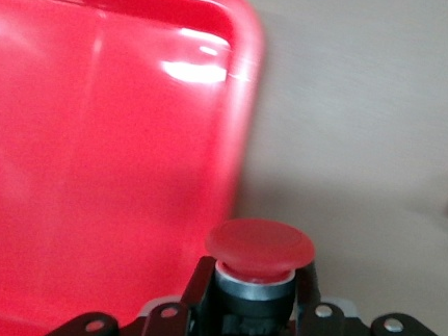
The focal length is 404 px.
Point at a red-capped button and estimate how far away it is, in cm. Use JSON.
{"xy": [258, 251], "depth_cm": 13.5}
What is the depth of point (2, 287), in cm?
27.0
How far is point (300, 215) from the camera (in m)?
0.266
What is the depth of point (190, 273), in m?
0.260
